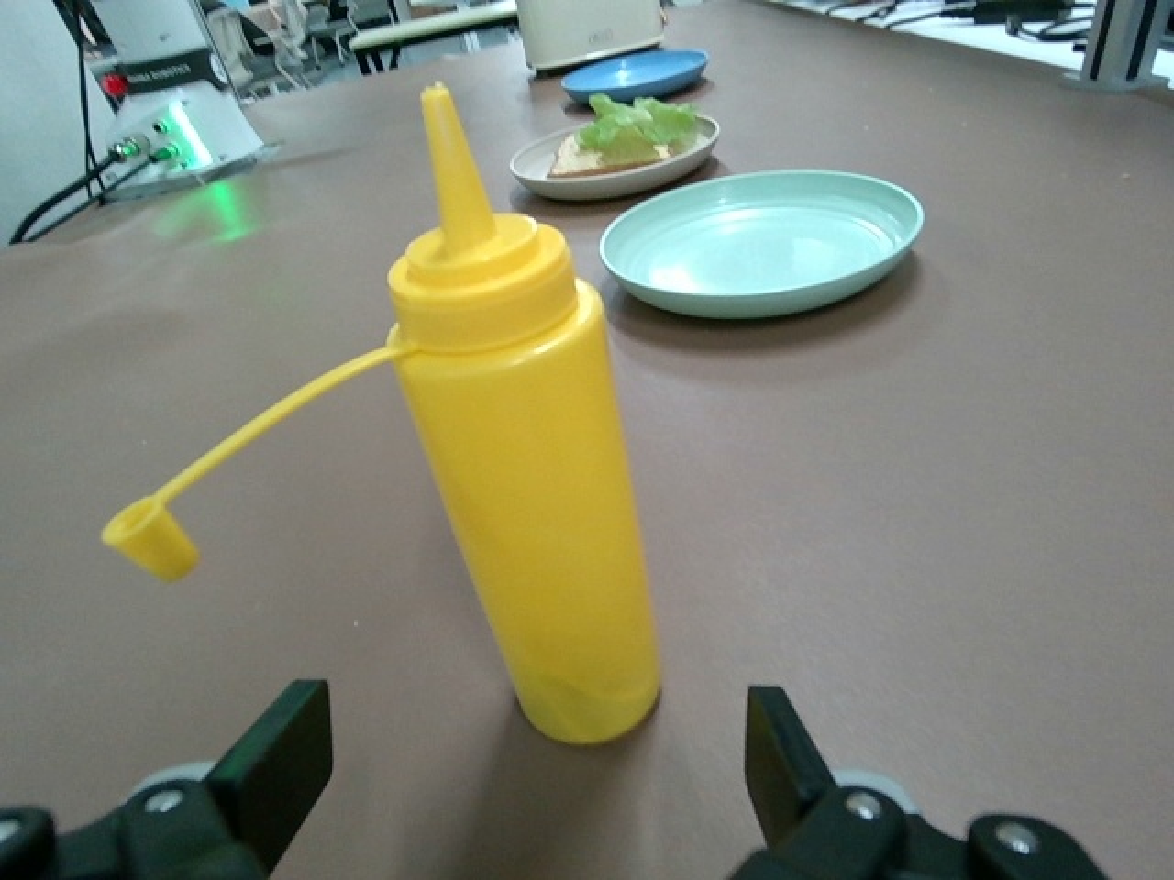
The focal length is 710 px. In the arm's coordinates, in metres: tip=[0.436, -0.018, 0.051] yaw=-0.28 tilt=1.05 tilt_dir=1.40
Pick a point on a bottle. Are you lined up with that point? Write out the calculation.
Bottle: at (523, 497)
Going straight down, the gripper lands at: (590, 816)
Offset right in the image ≈ 0.006 m, after correcting for the viewing angle (in raw pixels, the point is left of the landing spot)
Offset up in the image ≈ 0.019 m
Image right, in the arm's axes = (cos(yaw), sin(yaw)) = (cos(-0.28), sin(-0.28)) = (0.961, -0.276)
Image up, in the arm's axes = (-sin(yaw), cos(yaw)) = (0.276, 0.961)
Move = offset right × image right + offset up × image up = 0.006 × (0.961, -0.276) + 0.019 × (0.276, 0.961) = (0.011, 0.017) m
New position = tip + move = (0.436, -0.018) + (0.011, 0.017) = (0.447, -0.001) m
Length of the move = √(0.011² + 0.017²) = 0.02025 m
Lined up (within 0.02 m)? 0.02025 ≥ 0.02, so no
